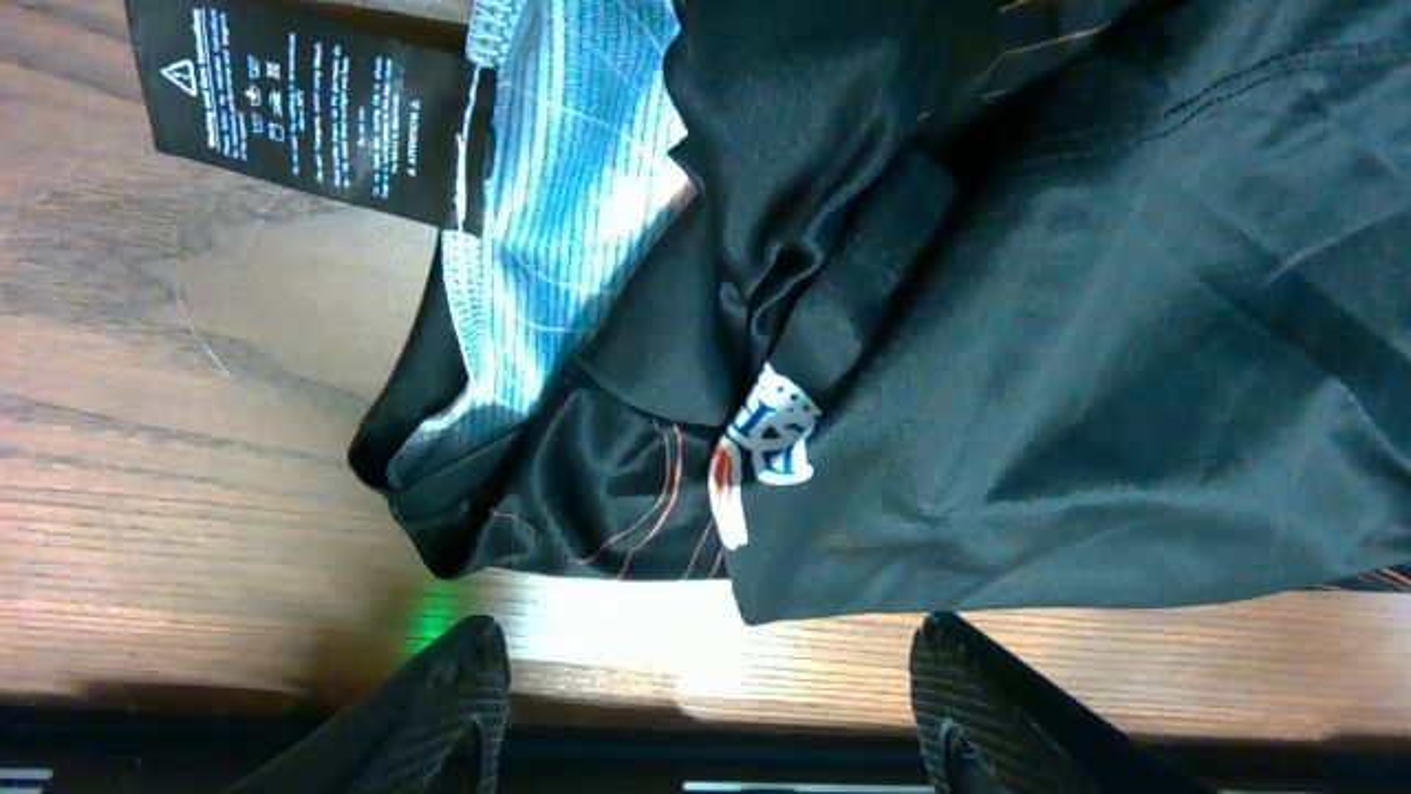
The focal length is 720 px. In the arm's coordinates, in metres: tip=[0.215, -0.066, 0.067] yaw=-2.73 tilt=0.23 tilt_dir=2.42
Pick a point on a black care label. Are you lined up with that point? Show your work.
Black care label: pixel (316, 106)
Where the gripper would land: (675, 354)
Gap right in the picture ~ -0.061 m
Gap up in the picture ~ 0.048 m
Picture right, in the arm's axes = (cos(yaw), sin(yaw)) = (cos(-2.73), sin(-2.73)) = (-0.916, -0.400)
Picture up, in the arm's axes = (-sin(yaw), cos(yaw)) = (0.400, -0.916)
Move = gap right * picture right + gap up * picture up = -0.061 * (-0.916, -0.400) + 0.048 * (0.400, -0.916) = (0.075, -0.020) m
Goal = tip + move = (0.215, -0.066) + (0.075, -0.020) = (0.290, -0.086) m
Length of the move = sqrt(0.075**2 + (-0.020)**2) = 0.078 m
Lined up (within 0.02 m)? 0.078 >= 0.02, so no
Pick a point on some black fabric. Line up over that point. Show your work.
Black fabric: pixel (1046, 241)
Where the gripper would land: (675, 354)
Gap right in the picture ~ 0.065 m
Gap up in the picture ~ 0.029 m
Picture right, in the arm's axes = (cos(yaw), sin(yaw)) = (cos(-2.73), sin(-2.73)) = (-0.916, -0.400)
Picture up, in the arm's axes = (-sin(yaw), cos(yaw)) = (0.400, -0.916)
Move = gap right * picture right + gap up * picture up = 0.065 * (-0.916, -0.400) + 0.029 * (0.400, -0.916) = (-0.048, -0.053) m
Goal = tip + move = (0.215, -0.066) + (-0.048, -0.053) = (0.167, -0.119) m
Length of the move = sqrt((-0.048)**2 + (-0.053)**2) = 0.072 m
Lined up before moving (within 0.02 m)? 0.072 >= 0.02, so no
